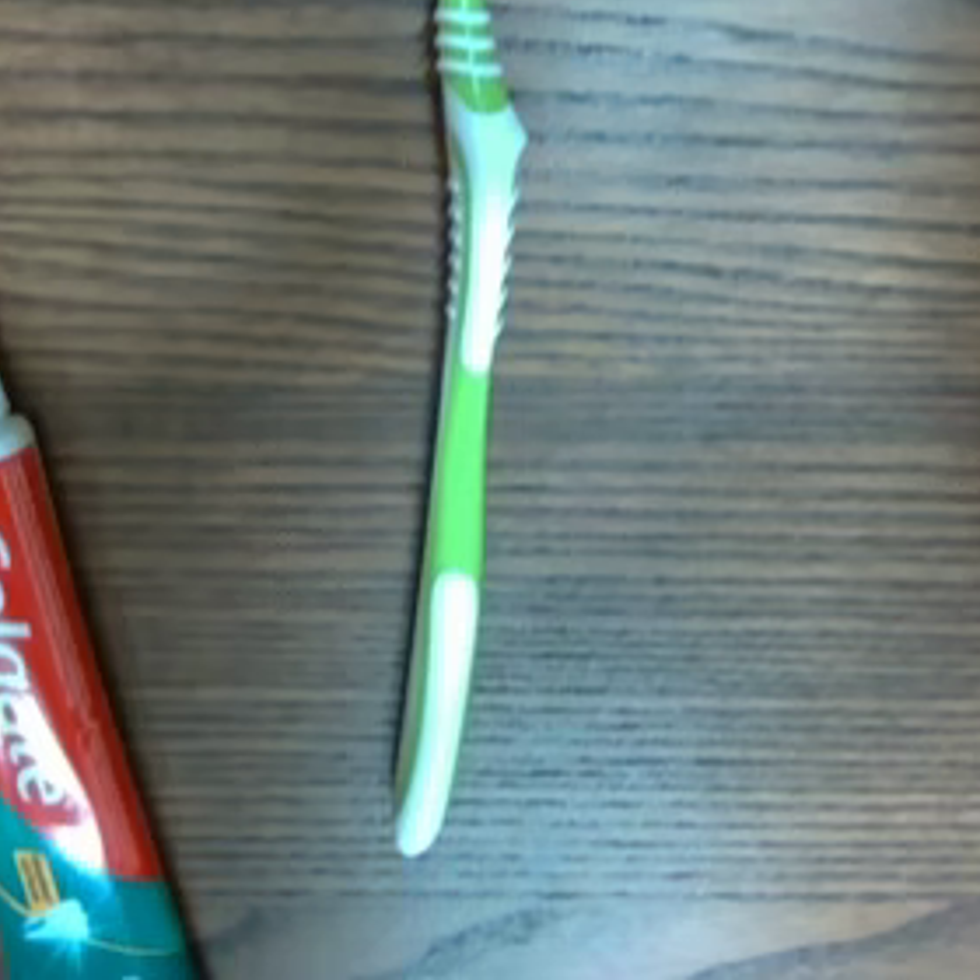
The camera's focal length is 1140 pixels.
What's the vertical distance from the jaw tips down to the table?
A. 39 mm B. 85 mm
B
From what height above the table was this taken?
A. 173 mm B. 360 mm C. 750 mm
A
